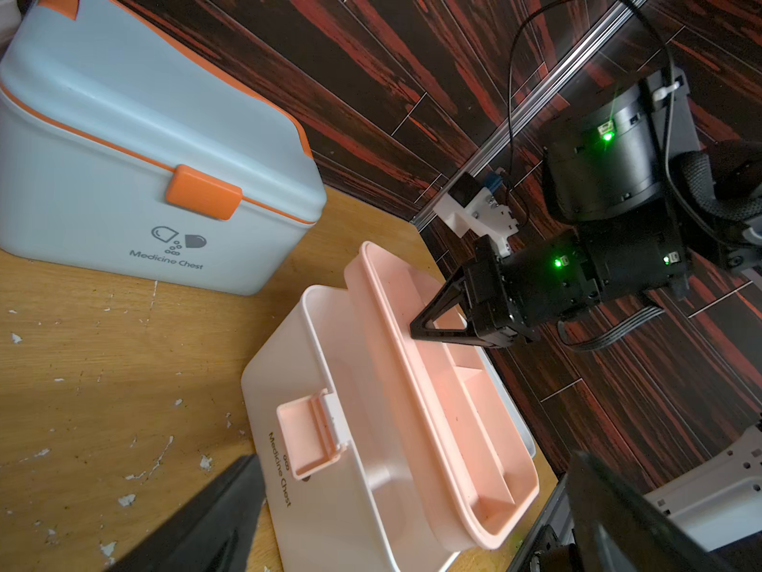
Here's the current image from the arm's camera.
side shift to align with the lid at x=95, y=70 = Left 0.197 m
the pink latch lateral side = Left
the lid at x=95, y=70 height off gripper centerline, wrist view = Up 0.112 m
